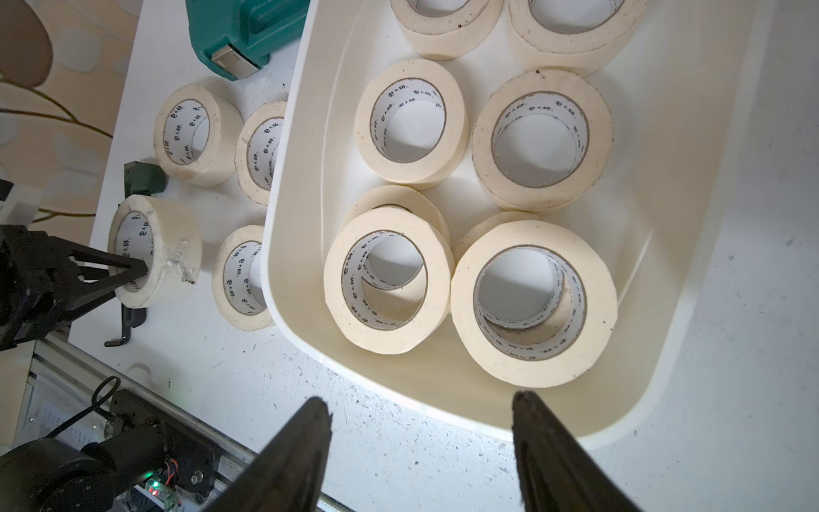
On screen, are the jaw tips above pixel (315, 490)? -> yes
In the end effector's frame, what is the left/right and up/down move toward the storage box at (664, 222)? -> right 184 mm / up 11 mm
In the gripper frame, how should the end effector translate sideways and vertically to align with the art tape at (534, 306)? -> right 117 mm / down 81 mm
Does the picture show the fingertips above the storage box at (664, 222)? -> no
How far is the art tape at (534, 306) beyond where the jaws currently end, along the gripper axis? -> 166 mm
